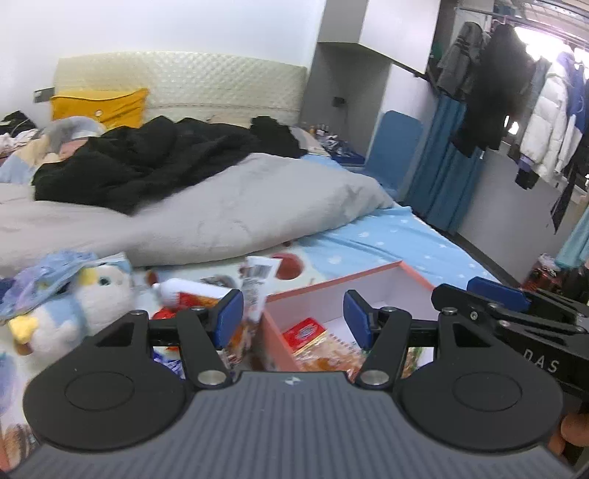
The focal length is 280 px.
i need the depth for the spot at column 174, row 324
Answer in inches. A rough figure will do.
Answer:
The spot at column 174, row 324 has a depth from the camera of 3 inches.
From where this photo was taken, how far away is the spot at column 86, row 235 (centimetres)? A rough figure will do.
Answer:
The camera sees the spot at column 86, row 235 at a depth of 48 centimetres.
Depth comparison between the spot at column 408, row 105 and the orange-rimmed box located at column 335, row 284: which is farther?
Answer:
Of the spot at column 408, row 105 and the orange-rimmed box located at column 335, row 284, the one farther from the camera is the spot at column 408, row 105.
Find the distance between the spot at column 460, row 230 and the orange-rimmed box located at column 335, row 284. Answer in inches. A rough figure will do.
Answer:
Straight-line distance, the spot at column 460, row 230 to the orange-rimmed box located at column 335, row 284: 94 inches.
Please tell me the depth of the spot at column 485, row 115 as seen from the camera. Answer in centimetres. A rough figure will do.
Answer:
The camera is separated from the spot at column 485, row 115 by 112 centimetres.
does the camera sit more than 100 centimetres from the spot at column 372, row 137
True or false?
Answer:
true
